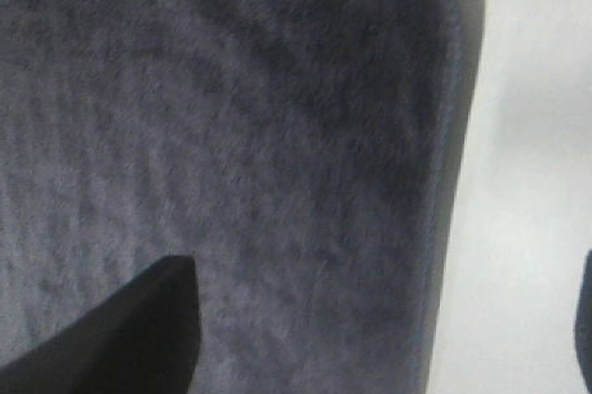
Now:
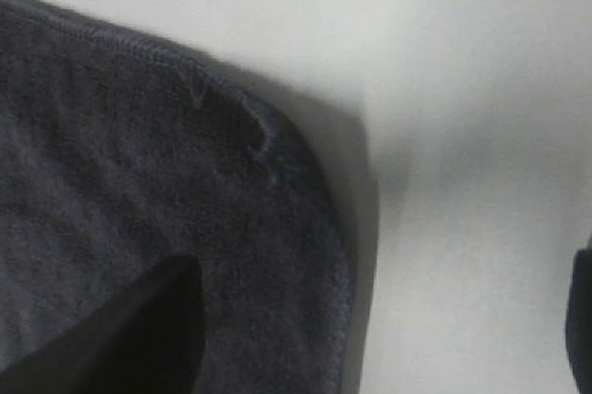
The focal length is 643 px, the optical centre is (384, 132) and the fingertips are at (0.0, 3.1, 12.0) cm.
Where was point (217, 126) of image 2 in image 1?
out of view
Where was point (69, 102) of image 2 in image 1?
out of view
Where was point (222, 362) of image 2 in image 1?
[337, 163]
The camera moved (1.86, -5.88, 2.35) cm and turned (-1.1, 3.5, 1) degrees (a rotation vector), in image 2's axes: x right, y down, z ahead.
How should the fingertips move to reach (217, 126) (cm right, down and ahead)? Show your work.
Match in image 1: out of view, so can't triangulate
Depth by eye ≈ 16.3 cm
Right of the camera = (x - centre x) * depth / focal length = (217 - 384) * 16.3 / 643 = -4.2 cm
Down from the camera = (y - centre y) * depth / focal length = (126 - 132) * 16.3 / 643 = -0.2 cm
Offset = (right, down, depth) - fingertips = (-4.2, -0.2, 16.3) - (0.0, 3.1, 12.0) = (-4.2, -3.3, 4.3) cm
Would the fingertips close on that exact spot? no
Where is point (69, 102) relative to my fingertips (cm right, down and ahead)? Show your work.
Match in image 1: out of view, so can't triangulate
Depth by eye ≈ 19.0 cm
Right of the camera = (x - centre x) * depth / focal length = (69 - 384) * 19.0 / 643 = -9.3 cm
Down from the camera = (y - centre y) * depth / focal length = (102 - 132) * 19.0 / 643 = -0.9 cm
Offset = (right, down, depth) - fingertips = (-9.3, -0.9, 19.0) - (0.0, 3.1, 12.0) = (-9.3, -4.0, 7.0) cm
Would the fingertips close on that exact spot? no
